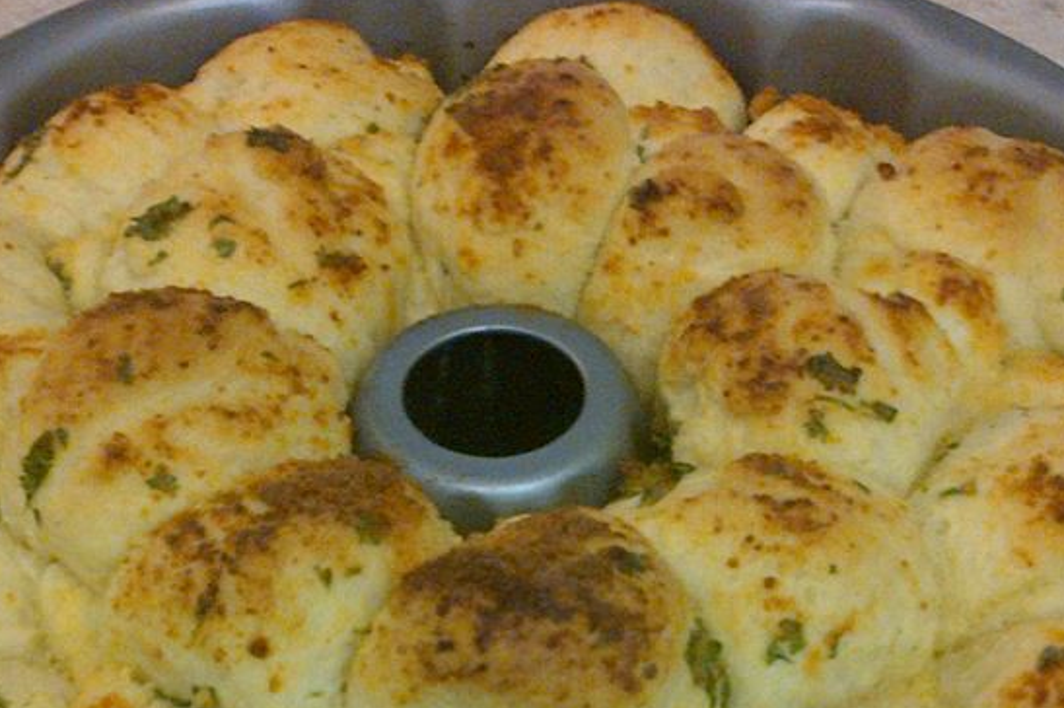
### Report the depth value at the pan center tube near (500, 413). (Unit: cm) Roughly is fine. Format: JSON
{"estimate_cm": 44}

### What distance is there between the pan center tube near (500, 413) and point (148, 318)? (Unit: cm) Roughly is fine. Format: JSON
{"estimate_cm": 6}

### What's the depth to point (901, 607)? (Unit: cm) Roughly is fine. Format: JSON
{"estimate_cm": 40}

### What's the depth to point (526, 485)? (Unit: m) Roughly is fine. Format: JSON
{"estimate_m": 0.41}

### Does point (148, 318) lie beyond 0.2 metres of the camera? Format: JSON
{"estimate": true}

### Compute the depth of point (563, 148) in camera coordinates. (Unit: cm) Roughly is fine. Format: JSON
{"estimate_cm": 44}

